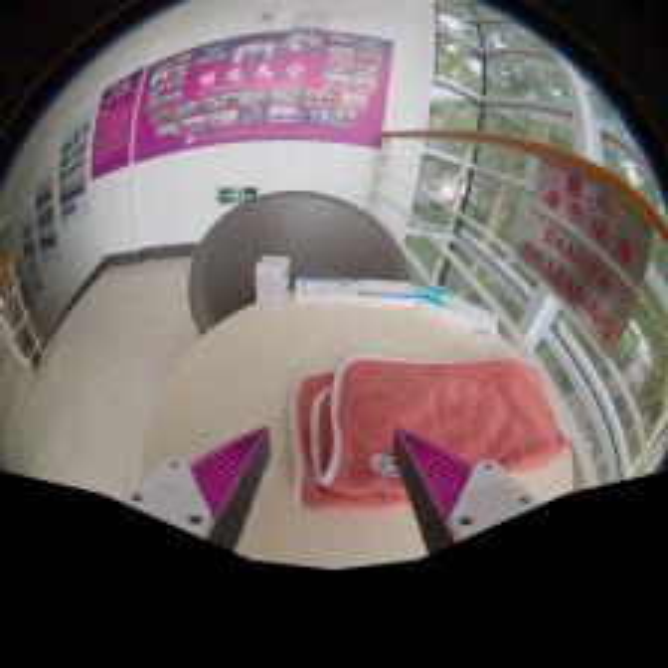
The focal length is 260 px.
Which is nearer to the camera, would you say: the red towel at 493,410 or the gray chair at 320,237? red towel
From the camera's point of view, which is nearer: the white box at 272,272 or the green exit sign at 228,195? white box
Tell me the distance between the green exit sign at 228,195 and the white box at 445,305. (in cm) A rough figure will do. 210
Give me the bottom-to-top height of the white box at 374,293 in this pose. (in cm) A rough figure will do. 2
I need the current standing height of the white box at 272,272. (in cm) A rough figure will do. 7
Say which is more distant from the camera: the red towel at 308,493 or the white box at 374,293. white box
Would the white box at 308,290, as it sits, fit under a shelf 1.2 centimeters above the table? no
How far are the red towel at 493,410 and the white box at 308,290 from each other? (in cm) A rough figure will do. 33
